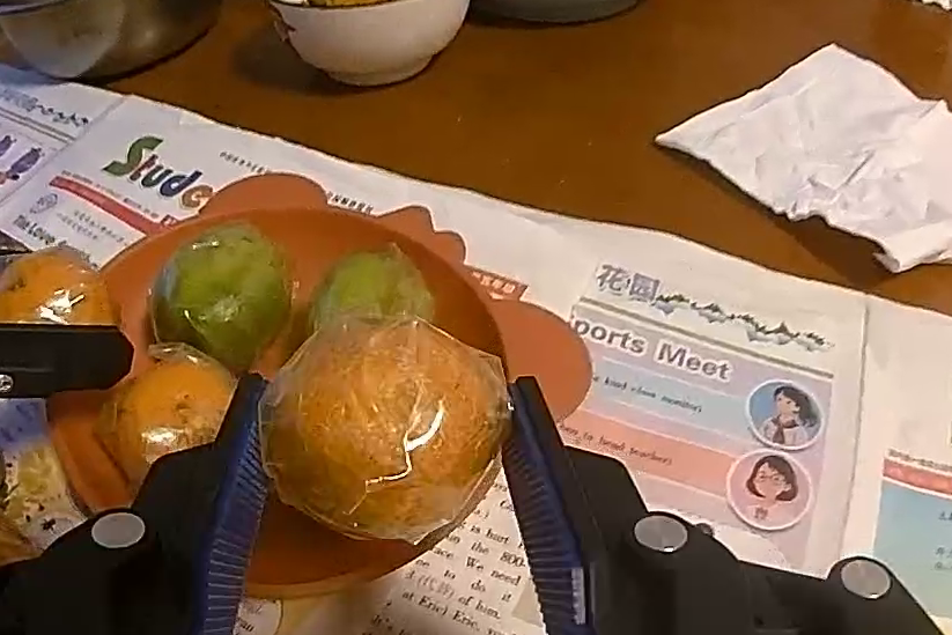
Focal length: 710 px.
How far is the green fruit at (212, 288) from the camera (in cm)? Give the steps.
Physical size ≈ 4.2 cm
Edges: (173, 254), (273, 340)
Apparent size = √((273 - 173)² + (340 - 254)²) = 132 px
Distance from the camera = focal length × physical size / apparent size = 710 × 4.2 / 132 = 22.6 cm
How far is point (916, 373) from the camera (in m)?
0.191
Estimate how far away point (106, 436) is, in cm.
18.4
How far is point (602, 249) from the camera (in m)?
0.256
